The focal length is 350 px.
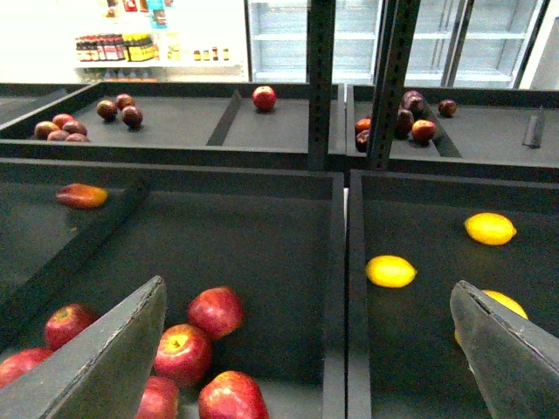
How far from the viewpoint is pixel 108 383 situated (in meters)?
0.072

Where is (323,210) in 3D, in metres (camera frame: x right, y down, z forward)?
(0.105, -0.007, 0.836)

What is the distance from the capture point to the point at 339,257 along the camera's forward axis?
627mm

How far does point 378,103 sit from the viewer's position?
817mm

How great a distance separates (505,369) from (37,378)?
9.8cm

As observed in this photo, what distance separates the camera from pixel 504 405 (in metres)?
0.079

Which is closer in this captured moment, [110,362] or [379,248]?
[110,362]

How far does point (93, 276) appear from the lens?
2.229 ft

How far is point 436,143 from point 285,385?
995mm

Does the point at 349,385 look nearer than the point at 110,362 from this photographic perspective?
No

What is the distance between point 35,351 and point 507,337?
0.572 metres

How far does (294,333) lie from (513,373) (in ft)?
1.632

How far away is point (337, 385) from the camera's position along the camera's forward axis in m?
0.423

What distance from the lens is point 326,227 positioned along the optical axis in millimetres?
784

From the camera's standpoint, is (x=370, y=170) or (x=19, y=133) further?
(x=19, y=133)

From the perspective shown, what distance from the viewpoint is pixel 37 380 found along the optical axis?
6.2 cm

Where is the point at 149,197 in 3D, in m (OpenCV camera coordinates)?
(-0.342, -0.042, 0.913)

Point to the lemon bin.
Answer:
[410, 350]
